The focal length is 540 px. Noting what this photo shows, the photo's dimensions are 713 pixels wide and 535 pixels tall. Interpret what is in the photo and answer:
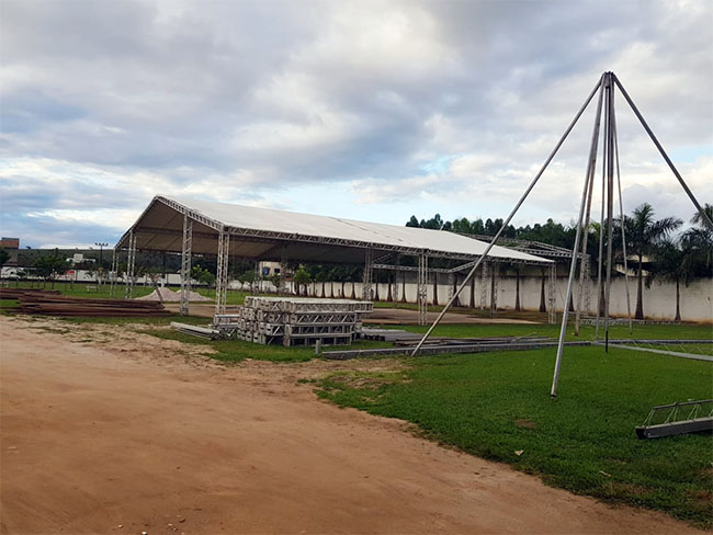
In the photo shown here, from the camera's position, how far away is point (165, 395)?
9.68 m

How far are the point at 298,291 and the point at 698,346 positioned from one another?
2340 inches

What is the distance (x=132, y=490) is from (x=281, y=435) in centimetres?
246

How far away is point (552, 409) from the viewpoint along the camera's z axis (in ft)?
28.5

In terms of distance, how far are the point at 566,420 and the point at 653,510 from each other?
2.87m

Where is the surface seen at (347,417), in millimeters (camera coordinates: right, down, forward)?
(-151, 2422, 8664)

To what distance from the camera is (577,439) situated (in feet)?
23.8

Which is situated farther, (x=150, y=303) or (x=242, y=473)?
(x=150, y=303)

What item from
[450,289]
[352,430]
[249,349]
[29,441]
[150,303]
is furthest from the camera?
[450,289]

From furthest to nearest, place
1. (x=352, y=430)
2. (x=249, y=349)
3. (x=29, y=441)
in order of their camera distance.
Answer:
(x=249, y=349)
(x=352, y=430)
(x=29, y=441)

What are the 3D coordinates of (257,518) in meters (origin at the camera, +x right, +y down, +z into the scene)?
(-0.88, 2.22, 4.75)

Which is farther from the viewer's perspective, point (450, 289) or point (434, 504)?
point (450, 289)

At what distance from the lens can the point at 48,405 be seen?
27.8 ft

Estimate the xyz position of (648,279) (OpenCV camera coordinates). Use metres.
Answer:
(22.33, 0.88, 40.91)

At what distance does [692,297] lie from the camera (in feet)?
127

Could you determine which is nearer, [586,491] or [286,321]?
[586,491]

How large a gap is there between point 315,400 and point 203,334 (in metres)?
11.1

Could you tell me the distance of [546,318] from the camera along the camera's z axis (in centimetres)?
4116

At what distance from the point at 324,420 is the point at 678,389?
6.94 meters

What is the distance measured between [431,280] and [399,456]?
188ft

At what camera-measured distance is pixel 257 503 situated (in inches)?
199

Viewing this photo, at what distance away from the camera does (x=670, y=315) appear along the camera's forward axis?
39875mm

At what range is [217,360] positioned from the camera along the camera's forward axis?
574 inches
